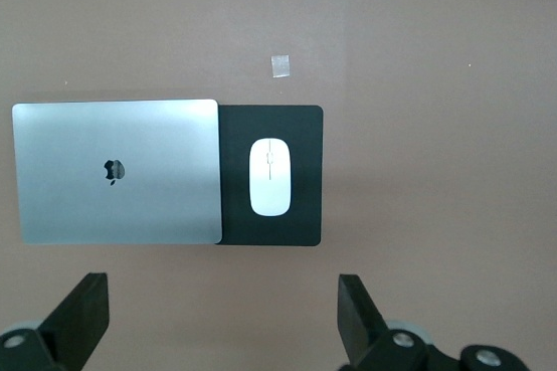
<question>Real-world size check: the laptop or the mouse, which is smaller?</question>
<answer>The mouse.</answer>
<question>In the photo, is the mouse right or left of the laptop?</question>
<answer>Right.</answer>
